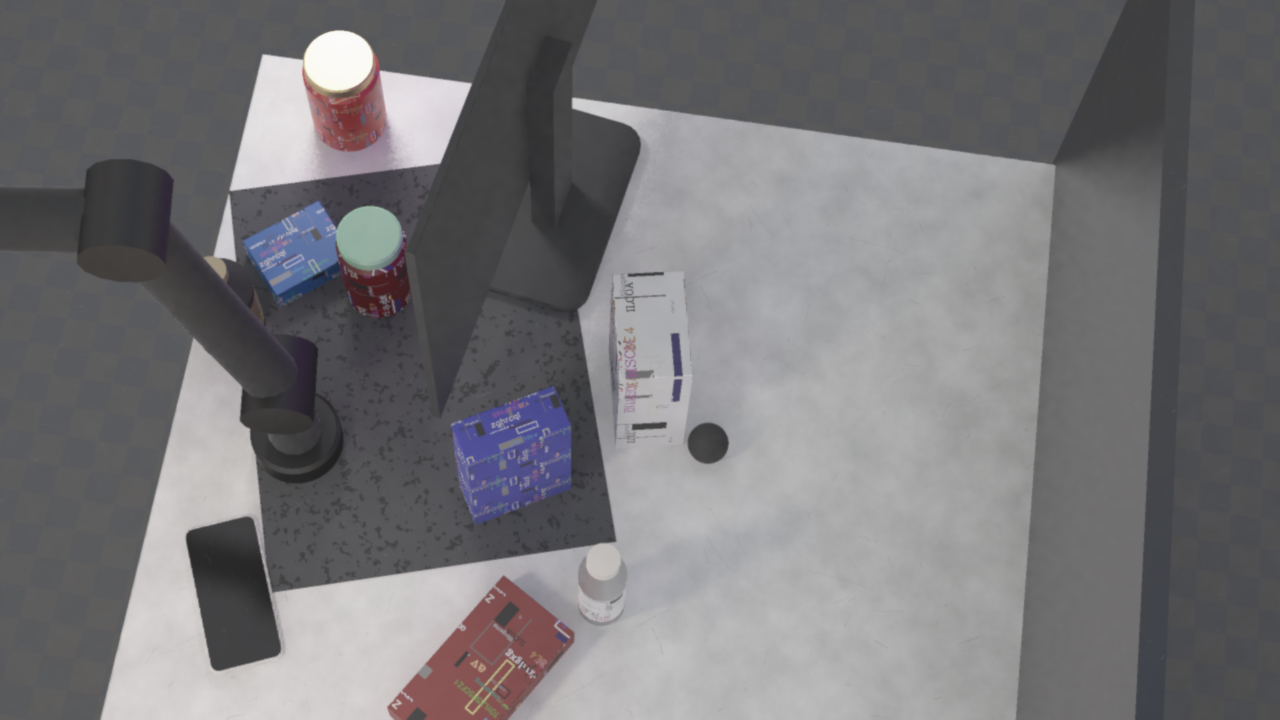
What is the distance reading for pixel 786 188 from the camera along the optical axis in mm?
2127

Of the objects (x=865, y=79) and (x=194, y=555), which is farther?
(x=865, y=79)

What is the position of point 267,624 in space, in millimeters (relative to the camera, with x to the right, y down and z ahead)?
(-345, 245, 1927)

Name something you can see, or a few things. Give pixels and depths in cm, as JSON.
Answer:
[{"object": "phone", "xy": [233, 595], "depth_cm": 193.7}, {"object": "jar", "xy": [373, 261], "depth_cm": 194.4}]

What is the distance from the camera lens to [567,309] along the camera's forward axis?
2.058 metres

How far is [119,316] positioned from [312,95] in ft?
2.664

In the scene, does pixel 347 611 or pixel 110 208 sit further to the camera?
pixel 347 611

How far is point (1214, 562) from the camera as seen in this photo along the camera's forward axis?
265.1 cm

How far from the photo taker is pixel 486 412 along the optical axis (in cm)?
183.8

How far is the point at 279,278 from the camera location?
6.689ft

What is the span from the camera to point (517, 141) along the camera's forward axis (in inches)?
74.36

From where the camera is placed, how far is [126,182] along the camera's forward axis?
153.7cm

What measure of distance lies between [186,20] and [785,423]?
1290mm

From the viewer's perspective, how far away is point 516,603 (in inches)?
75.34

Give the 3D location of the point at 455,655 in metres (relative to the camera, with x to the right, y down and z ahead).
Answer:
(-0.168, 0.269, 1.893)

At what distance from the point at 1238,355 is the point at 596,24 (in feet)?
3.242

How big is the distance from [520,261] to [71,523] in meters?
0.867

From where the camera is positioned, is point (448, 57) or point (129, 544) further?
point (448, 57)
